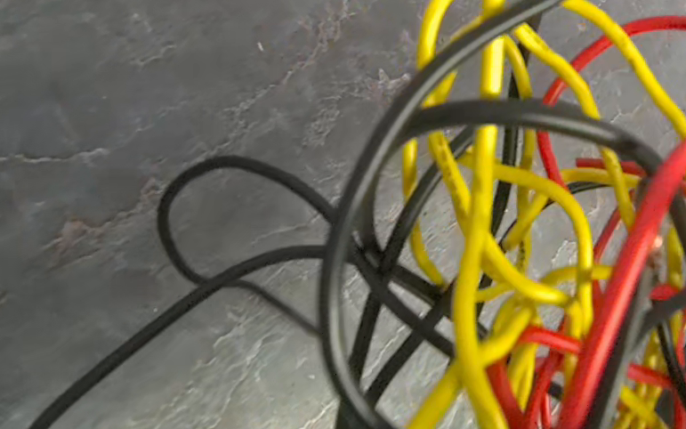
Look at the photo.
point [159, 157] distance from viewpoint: 8.5 inches.
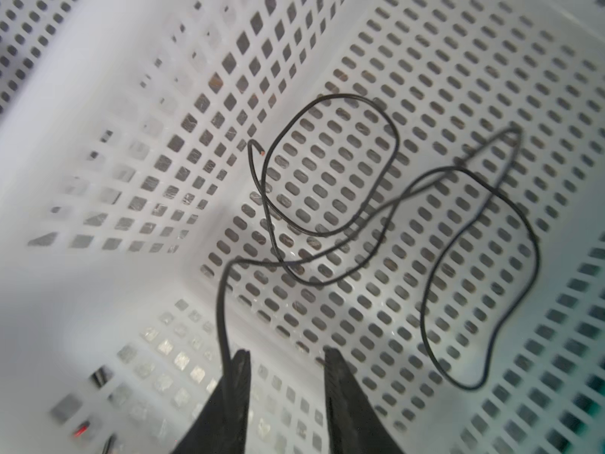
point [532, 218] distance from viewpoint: 6.8 inches.
